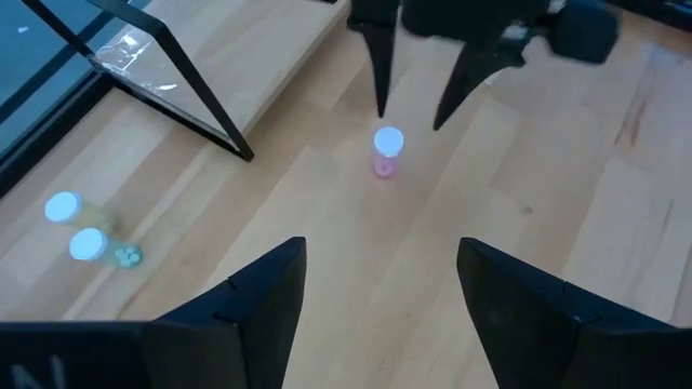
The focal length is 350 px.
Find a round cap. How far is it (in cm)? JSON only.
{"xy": [63, 205], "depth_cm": 29.3}
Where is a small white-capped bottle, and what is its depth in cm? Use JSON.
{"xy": [94, 246], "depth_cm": 28.1}
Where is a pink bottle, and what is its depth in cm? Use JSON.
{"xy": [387, 135], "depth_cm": 30.9}
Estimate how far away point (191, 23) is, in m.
0.384
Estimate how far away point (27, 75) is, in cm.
148.6
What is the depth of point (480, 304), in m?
0.089
